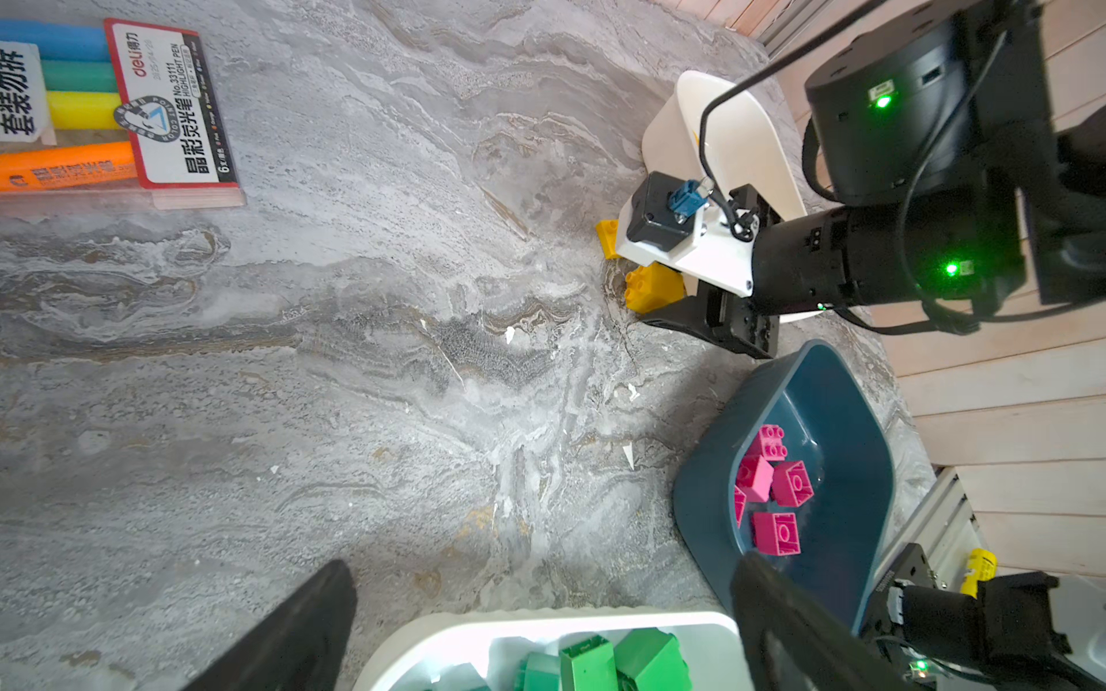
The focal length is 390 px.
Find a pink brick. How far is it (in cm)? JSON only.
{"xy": [773, 526], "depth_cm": 33.3}
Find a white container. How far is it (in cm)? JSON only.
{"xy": [536, 629], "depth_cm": 17.9}
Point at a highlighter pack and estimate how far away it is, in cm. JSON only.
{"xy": [113, 135], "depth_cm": 18.9}
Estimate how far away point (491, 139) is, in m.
0.321
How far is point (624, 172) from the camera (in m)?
0.394
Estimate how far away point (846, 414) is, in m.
0.398
